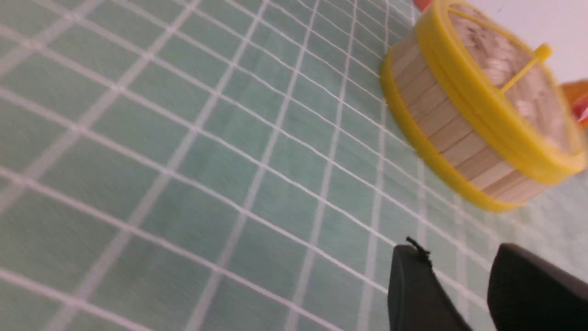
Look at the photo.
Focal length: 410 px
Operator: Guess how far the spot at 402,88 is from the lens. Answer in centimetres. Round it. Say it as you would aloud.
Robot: forty centimetres
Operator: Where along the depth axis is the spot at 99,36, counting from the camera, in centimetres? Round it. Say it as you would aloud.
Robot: twenty-four centimetres
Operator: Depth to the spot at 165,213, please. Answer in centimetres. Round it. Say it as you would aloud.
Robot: twenty centimetres
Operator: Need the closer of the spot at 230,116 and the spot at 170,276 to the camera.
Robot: the spot at 170,276
